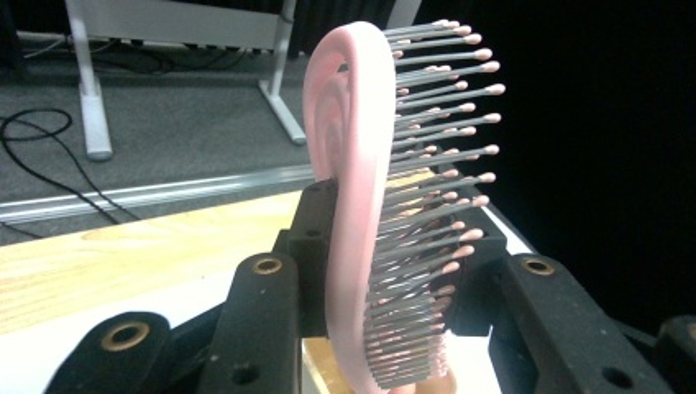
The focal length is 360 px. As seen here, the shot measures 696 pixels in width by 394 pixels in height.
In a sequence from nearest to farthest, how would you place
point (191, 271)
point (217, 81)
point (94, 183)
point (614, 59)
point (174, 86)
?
point (191, 271) < point (614, 59) < point (94, 183) < point (174, 86) < point (217, 81)

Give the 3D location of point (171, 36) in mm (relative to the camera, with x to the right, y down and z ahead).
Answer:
(-701, -637, 1404)

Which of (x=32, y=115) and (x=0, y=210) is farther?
(x=32, y=115)

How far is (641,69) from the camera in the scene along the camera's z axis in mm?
656

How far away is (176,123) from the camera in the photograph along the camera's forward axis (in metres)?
1.442

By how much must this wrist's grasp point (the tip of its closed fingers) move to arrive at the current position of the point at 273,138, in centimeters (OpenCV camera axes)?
(-33.4, -26.2, 143.7)

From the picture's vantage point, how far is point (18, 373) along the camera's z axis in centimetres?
23.1

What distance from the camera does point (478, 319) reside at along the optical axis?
8.4 cm

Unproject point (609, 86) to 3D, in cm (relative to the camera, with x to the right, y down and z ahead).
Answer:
(52.0, -22.1, 70.1)

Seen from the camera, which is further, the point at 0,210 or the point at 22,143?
the point at 22,143

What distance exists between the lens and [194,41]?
1.459 meters

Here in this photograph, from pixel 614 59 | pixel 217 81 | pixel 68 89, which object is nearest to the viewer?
pixel 614 59

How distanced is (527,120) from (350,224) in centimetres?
93.2

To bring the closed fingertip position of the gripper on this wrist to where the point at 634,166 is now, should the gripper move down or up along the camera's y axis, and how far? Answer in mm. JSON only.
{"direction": "up", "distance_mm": 67}

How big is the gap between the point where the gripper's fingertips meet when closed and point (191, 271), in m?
0.280

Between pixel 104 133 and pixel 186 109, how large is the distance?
0.369m

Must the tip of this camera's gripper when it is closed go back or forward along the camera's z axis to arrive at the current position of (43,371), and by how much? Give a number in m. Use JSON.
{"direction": "forward", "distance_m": 0.121}

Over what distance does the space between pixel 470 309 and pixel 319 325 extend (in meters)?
0.036

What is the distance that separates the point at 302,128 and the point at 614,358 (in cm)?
164.9

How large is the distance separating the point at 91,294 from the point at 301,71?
1.991 meters

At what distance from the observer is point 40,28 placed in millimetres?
1454

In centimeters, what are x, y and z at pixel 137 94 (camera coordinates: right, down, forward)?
(-89.5, -43.7, 150.2)

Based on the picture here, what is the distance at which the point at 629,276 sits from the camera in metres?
0.712

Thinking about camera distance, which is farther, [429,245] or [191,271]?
[191,271]

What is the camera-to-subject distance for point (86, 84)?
132.5 centimetres

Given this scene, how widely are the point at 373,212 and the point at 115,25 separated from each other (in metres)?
1.615

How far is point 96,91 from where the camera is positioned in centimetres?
135.5
